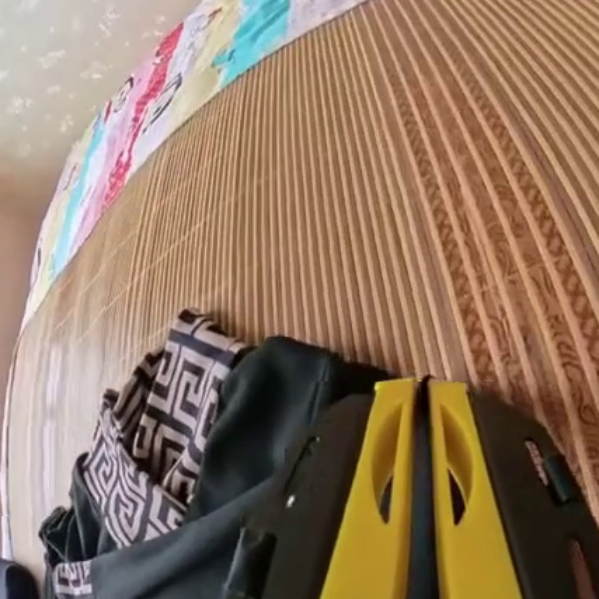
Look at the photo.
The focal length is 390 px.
What's nearer the camera in this picture, point <476, 173> or point <598, 327>? Tell me briefly.

Point <598, 327>, by the look of it.

What's nearer the camera in this picture, point <177, 103> or point <176, 331>? Tell me briefly.

Point <176, 331>, by the look of it.

What's nearer the camera in this picture, point <139, 260> or point <300, 323>? Tell me briefly.

Point <300, 323>, by the look of it.

Estimate the true distance between point <139, 260> and point <300, 323>. Measure in millimeters. Tell me briefly.

Around 311 millimeters.

What's the z-distance of point <434, 352> from the camera in millimeters? Answer in a sentence.

I'd say 188 millimeters.

what's the real distance point <177, 103> to point <176, 331>
Measure in millimeters. Answer in a sentence.

They're about 528 millimeters apart.

Could you work out the distance between point <434, 352> and point <476, 173> in millimeters? Answer in a sentence.

It's about 112 millimeters.

